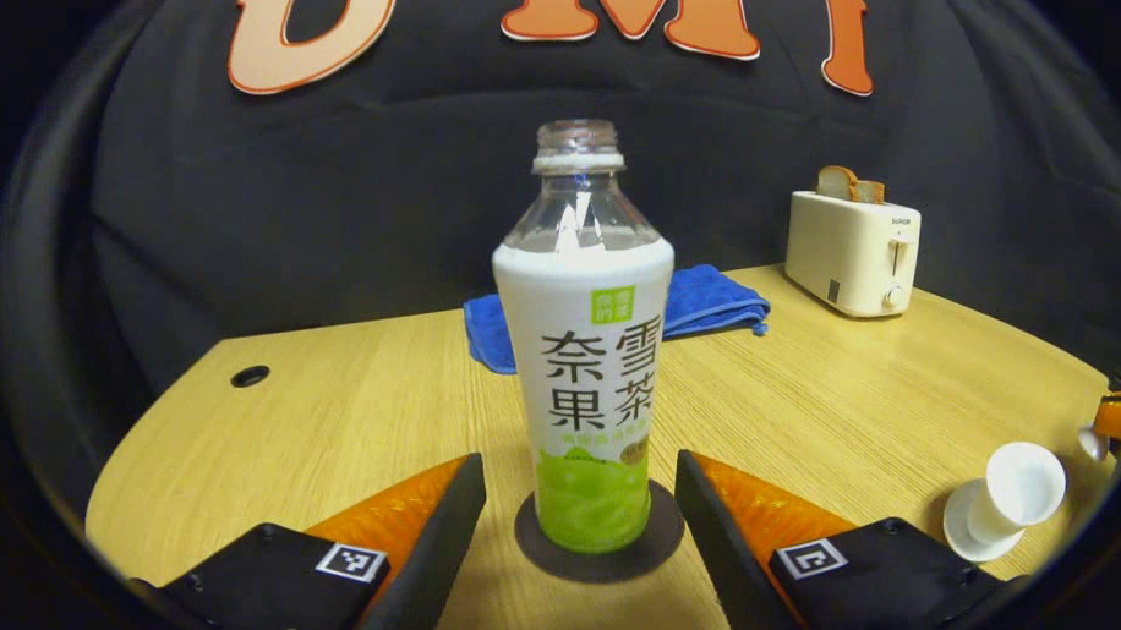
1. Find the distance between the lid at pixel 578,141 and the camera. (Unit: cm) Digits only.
11.0
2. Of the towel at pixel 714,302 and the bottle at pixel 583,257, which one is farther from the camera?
towel
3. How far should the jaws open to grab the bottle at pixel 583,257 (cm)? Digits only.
4.8
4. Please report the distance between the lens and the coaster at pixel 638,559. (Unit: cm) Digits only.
16.1
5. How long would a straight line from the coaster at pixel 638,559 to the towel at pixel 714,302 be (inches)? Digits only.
13.9
